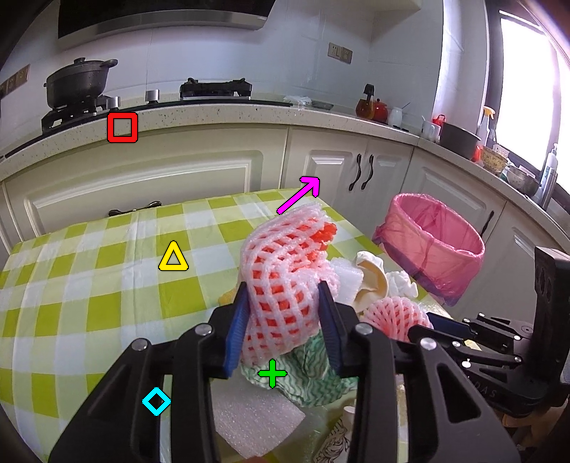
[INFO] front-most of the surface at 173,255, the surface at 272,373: The surface at 272,373
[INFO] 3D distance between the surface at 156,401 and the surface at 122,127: 42.1 centimetres
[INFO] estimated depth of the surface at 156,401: 4.9 centimetres
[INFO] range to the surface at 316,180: 61.9 centimetres
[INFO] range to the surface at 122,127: 28.0 centimetres
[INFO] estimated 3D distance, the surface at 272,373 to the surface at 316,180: 56.3 centimetres
